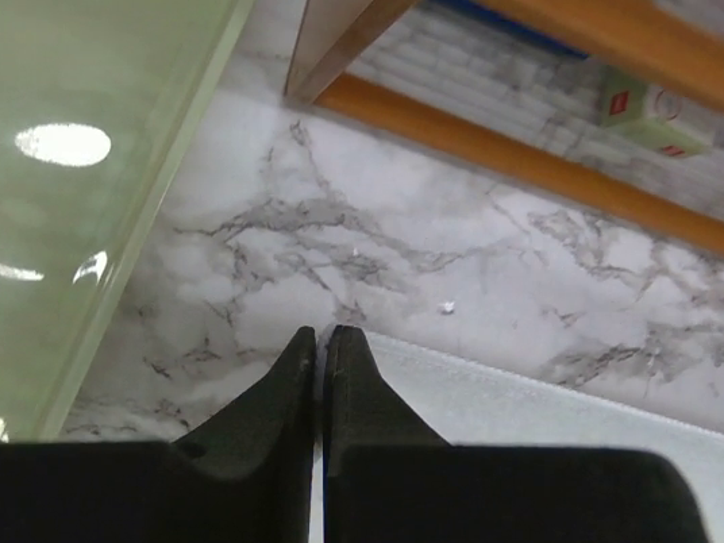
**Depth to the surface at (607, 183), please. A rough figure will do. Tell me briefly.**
The surface at (607, 183) sits 35 cm from the camera.

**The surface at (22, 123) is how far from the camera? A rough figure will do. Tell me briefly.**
The z-distance from the camera to the surface at (22, 123) is 26 cm.

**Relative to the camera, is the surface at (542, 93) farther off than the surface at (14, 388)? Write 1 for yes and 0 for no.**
1

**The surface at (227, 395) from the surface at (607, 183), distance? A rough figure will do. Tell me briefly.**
distance from the surface at (227, 395) to the surface at (607, 183) is roughly 25 cm

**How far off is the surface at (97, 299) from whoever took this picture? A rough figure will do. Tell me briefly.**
The range from the camera to the surface at (97, 299) is 27 cm.

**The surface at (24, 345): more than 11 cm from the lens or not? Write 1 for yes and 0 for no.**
1

